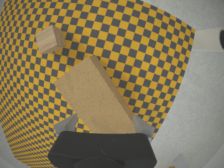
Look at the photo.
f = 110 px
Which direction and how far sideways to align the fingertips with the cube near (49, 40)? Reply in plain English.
The arm's lateral step to align the jaws with the cube near (49, 40) is 11.7 cm to the left.

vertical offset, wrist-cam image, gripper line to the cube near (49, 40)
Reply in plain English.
Relative to where the jaws point in the wrist view, the cube near (49, 40) is 13.6 cm up.

